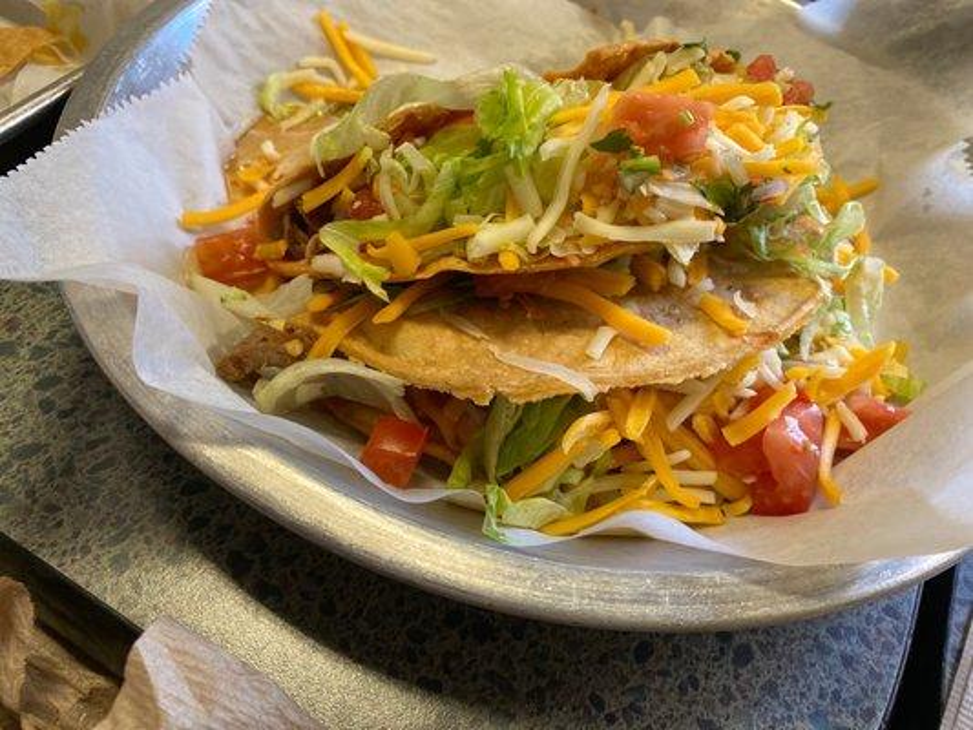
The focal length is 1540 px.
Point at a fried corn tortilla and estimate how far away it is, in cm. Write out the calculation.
Pixel: (570, 338)
Edges: (351, 356), (815, 309)
Size in the image = sqrt((815 - 351)**2 + (356 - 309)**2) = 466 px
Actual size ~ 12.1 cm
Distance from the camera = focal length * actual size / size in the image = 1540 * 12.1 / 466 = 40.0 cm
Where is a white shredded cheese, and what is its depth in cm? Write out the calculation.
Pixel: (568, 170)
Edges: (532, 252), (608, 84)
Size in the image = sqrt((608 - 532)**2 + (252 - 84)**2) = 184 px
Actual size ~ 4.8 cm
Distance from the camera = focal length * actual size / size in the image = 1540 * 4.8 / 184 = 40.2 cm
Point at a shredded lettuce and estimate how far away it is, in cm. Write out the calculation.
Pixel: (393, 101)
Edges: (313, 145), (497, 72)
Size in the image = sqrt((497 - 313)**2 + (145 - 72)**2) = 198 px
Actual size ~ 5.5 cm
Distance from the camera = focal length * actual size / size in the image = 1540 * 5.5 / 198 = 42.8 cm
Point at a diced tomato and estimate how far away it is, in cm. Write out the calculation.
Pixel: (791, 460)
Edges: (776, 513), (805, 402)
Size in the image = sqrt((805 - 776)**2 + (513 - 402)**2) = 115 px
Actual size ~ 3.0 cm
Distance from the camera = focal length * actual size / size in the image = 1540 * 3.0 / 115 = 40.2 cm
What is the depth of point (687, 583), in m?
0.358
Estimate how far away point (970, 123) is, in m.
0.507
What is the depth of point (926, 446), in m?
0.391
